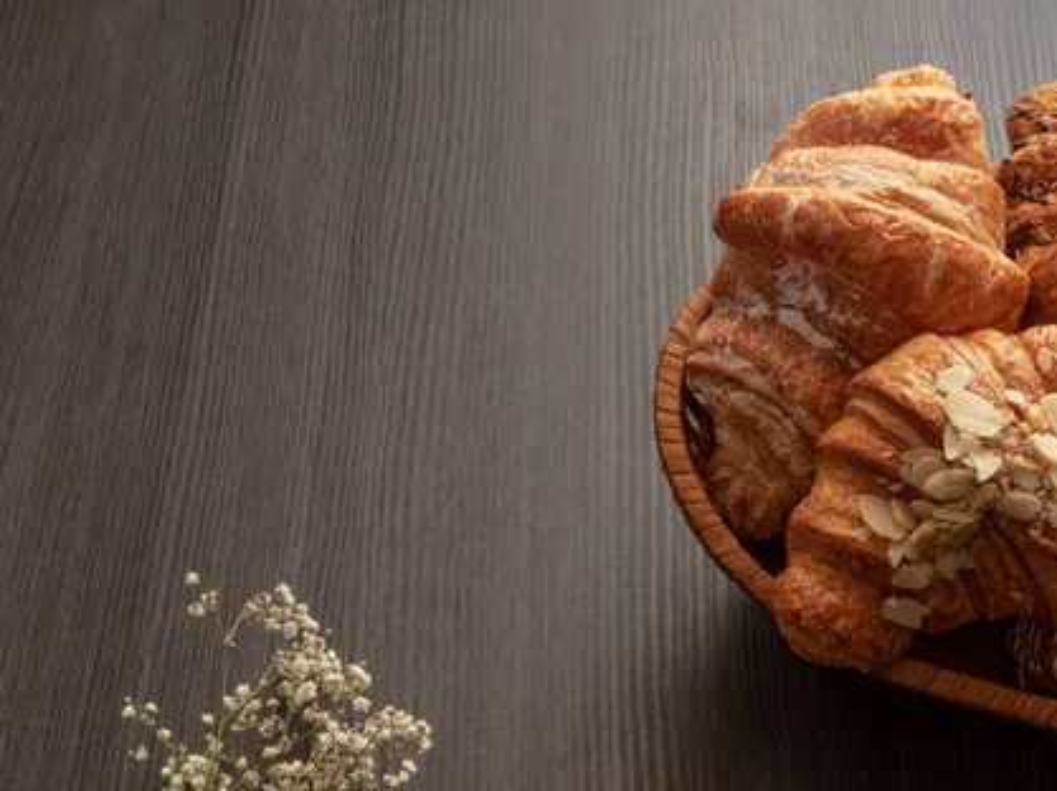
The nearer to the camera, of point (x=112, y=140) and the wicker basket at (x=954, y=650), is the wicker basket at (x=954, y=650).
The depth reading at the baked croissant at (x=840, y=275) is 0.693 meters.
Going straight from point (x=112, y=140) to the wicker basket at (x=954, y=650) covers 0.429 meters.
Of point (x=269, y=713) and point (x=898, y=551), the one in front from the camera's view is point (x=898, y=551).
